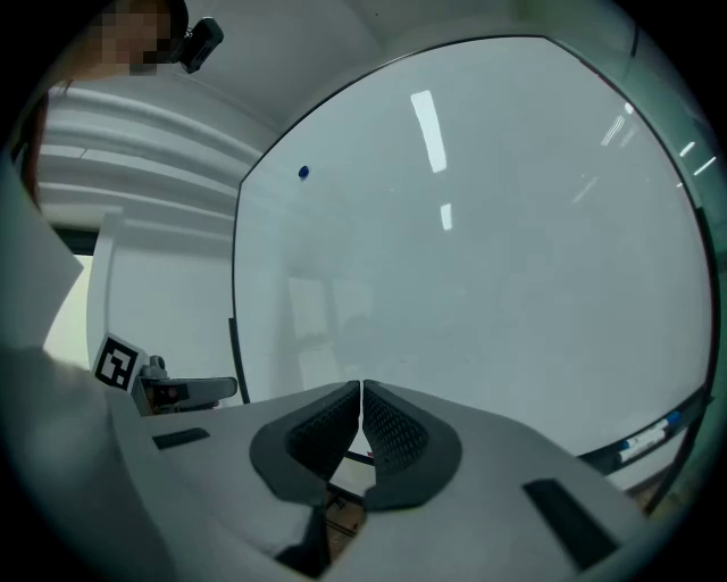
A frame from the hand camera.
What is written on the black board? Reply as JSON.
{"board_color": "white", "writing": null, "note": "The board is white, not black, and no writing is visible on it."}

Which of pixel x=406, y=167 and pixel x=322, y=358 is at the greater distance from the camera?
pixel x=322, y=358

Pixel x=486, y=322 — depth, in centimetres? Number only.
17.2

Between pixel x=334, y=216 and the magnet at x=303, y=173, what's closest to the camera?
pixel x=334, y=216

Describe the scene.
A fisheye view shows a large, blank whiteboard with a small dark blue round object on it and light reflections on its surface. Markers rest on a tray at the lower right, and a black-and-white square tag is at the left. A gripper with dark textured fingers is in the foreground, and part of a person is visible at the upper left.

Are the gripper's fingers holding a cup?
No, the gripper's fingers aren't holding a cup.

